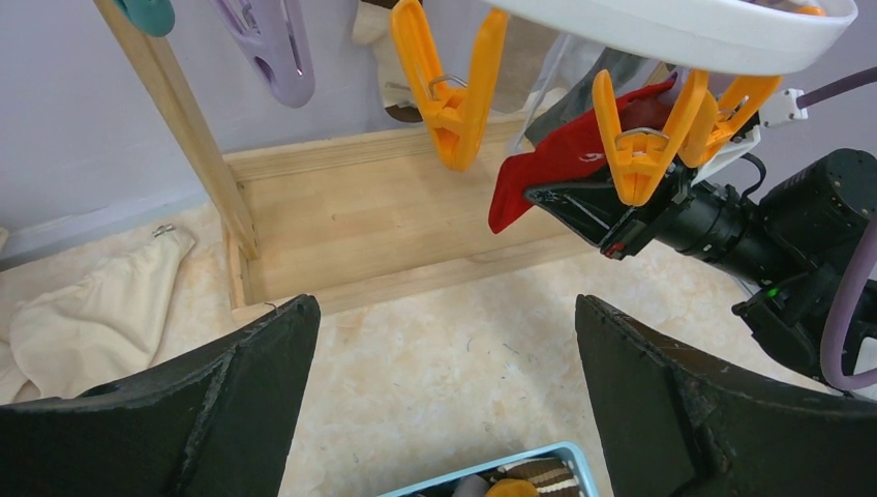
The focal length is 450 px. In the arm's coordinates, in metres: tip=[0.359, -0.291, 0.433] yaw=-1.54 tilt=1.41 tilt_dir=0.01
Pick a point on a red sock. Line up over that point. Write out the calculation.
Red sock: at (548, 166)
Going straight down, the gripper lands at: (401, 452)
Gap right in the image ≈ 0.103 m
Gap up in the image ≈ 0.190 m
Image right, in the arm's axes = (cos(yaw), sin(yaw)) = (cos(-1.54), sin(-1.54)) = (0.031, -1.000)
Image up, in the arm's axes = (-sin(yaw), cos(yaw)) = (1.000, 0.031)
Move = gap right · image right + gap up · image up = 0.103 · (0.031, -1.000) + 0.190 · (1.000, 0.031) = (0.193, -0.097) m
Goal = tip + move = (0.359, -0.291) + (0.193, -0.097) = (0.552, -0.388) m
Length of the move = √(0.193² + (-0.097)²) = 0.216 m
Lined up before moving (within 0.02 m)? 0.216 ≥ 0.02, so no
